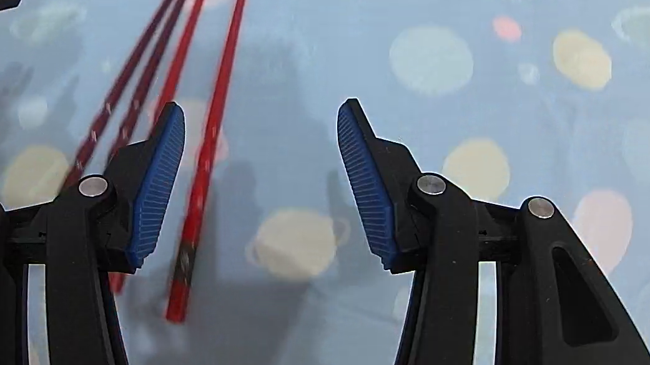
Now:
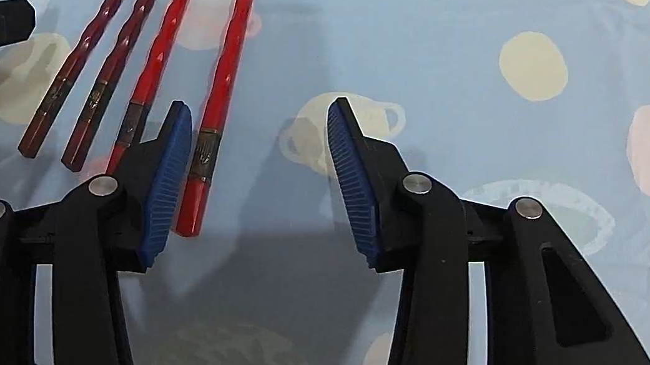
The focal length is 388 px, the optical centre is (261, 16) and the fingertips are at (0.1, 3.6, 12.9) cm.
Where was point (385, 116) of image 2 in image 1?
[333, 228]
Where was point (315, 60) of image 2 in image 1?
[274, 181]
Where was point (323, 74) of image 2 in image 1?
[281, 194]
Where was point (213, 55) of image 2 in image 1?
[188, 177]
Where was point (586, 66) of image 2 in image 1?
[531, 163]
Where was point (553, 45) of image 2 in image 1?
[498, 148]
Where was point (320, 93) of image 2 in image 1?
[279, 211]
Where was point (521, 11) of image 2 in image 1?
[470, 117]
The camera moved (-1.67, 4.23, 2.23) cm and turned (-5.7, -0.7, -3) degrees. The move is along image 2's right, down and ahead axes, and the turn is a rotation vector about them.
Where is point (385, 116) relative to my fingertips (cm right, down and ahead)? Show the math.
In image 1: (333, 228)
Lens distortion: too large to triangulate
Depth ≈ 13.5 cm
Right of the camera ≈ 4.6 cm
Down from the camera ≈ 3.7 cm
From the fingertips = (right, down, depth) − fingertips = (4.6, 3.7, 13.5) − (0.1, 3.6, 12.9) = (4.5, 0.1, 0.6) cm
Between the fingers? maybe
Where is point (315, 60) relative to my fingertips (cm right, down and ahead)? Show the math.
In image 1: (274, 181)
Lens distortion: too large to triangulate
Depth ≈ 15.3 cm
Right of the camera = (x − centre x) × depth / focal length = (315 − 261) × 15.3 / 388 = 2.1 cm
Down from the camera = (y − centre y) × depth / focal length = (60 − 16) × 15.3 / 388 = 1.7 cm
From the fingertips = (right, down, depth) − fingertips = (2.1, 1.7, 15.3) − (0.1, 3.6, 12.9) = (2.0, -1.9, 2.4) cm
Between the fingers? no
